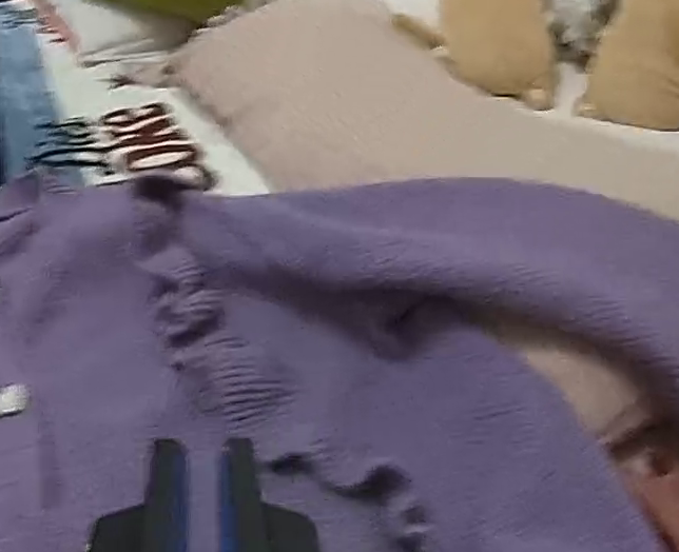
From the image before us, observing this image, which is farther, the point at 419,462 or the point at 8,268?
the point at 8,268

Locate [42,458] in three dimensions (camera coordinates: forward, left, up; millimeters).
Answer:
(262, 132, -84)

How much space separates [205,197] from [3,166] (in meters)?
0.240

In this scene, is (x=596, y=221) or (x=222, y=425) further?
(x=596, y=221)

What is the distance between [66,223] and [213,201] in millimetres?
105

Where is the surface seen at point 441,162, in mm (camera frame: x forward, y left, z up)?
(489, -80, 86)

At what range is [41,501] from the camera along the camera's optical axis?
24.2cm

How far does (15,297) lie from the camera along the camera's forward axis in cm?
35.4

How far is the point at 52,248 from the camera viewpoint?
0.399m

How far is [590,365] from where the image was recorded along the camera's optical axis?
32.3 cm

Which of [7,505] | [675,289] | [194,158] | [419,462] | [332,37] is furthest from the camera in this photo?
[332,37]

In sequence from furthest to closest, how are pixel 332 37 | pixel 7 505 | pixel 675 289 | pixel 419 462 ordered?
pixel 332 37
pixel 675 289
pixel 419 462
pixel 7 505

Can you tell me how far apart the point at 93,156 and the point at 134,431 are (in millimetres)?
354

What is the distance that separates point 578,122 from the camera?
0.585 metres

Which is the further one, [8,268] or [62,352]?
[8,268]

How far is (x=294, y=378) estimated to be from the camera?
342 mm

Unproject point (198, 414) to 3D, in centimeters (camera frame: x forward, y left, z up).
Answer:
(31.3, 6.9, -7.0)

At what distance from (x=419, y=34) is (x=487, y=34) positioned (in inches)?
3.38

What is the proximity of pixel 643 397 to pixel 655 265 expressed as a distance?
0.078 meters

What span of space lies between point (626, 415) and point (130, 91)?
639 millimetres

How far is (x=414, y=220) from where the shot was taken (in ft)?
1.286

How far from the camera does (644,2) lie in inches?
21.61

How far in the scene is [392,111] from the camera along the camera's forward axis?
563mm
